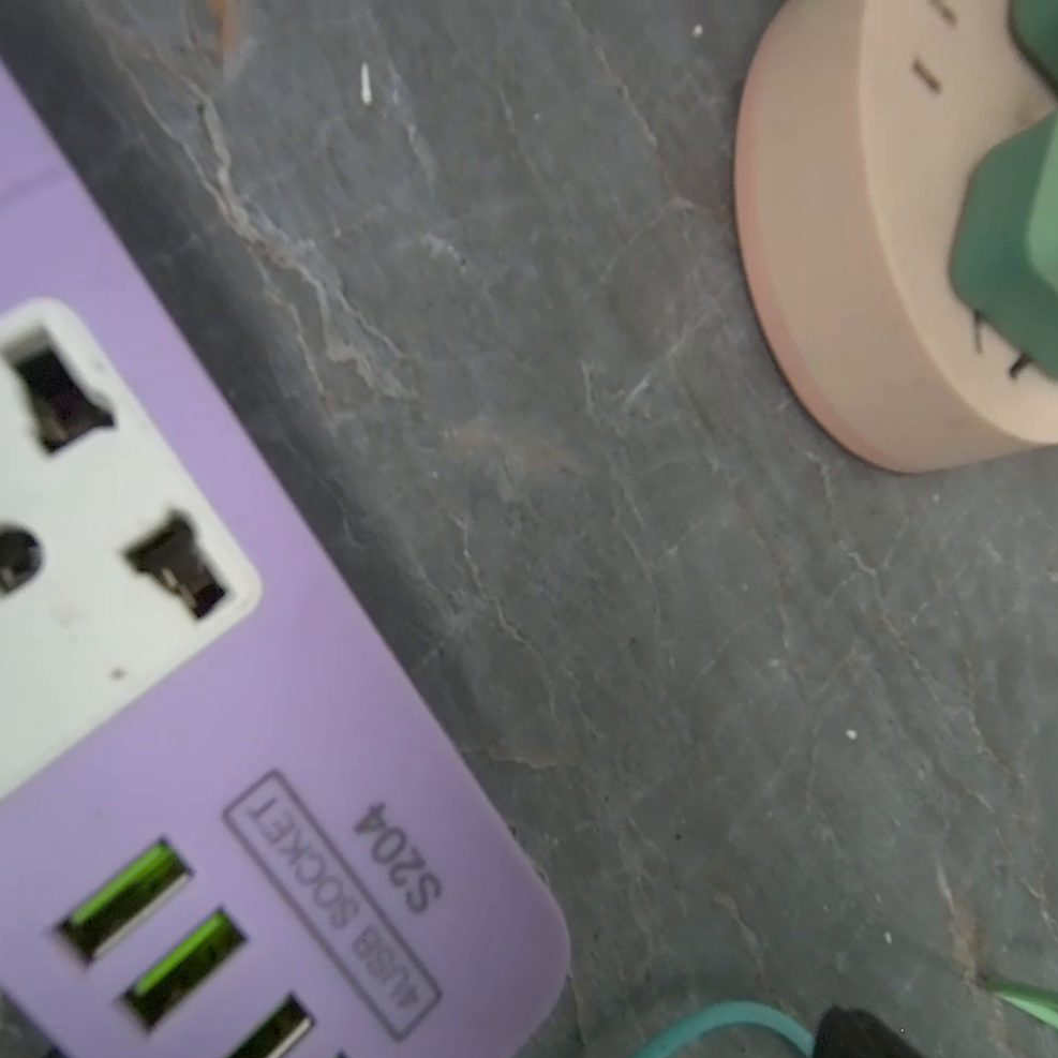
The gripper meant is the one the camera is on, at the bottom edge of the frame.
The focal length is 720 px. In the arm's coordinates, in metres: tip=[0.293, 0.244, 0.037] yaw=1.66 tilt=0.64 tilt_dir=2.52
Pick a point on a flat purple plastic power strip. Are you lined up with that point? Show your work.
Flat purple plastic power strip: pixel (91, 668)
Spot straight below the gripper: (465, 1047)
Gap right in the picture ≈ -0.043 m
Gap up in the picture ≈ 0.048 m
Picture right, in the arm's axes = (cos(yaw), sin(yaw)) = (cos(1.66), sin(1.66)) = (-0.089, 0.996)
Picture up, in the arm's axes = (-sin(yaw), cos(yaw)) = (-0.996, -0.089)
Move = gap right × picture right + gap up × picture up = -0.043 × (-0.089, 0.996) + 0.048 × (-0.996, -0.089) = (-0.044, -0.047) m
Goal = tip + move = (0.293, 0.244) + (-0.044, -0.047) = (0.249, 0.197) m
Length of the move = √((-0.044)² + (-0.047)²) = 0.064 m
Lined up (within 0.02 m)? 0.064 ≥ 0.02, so no
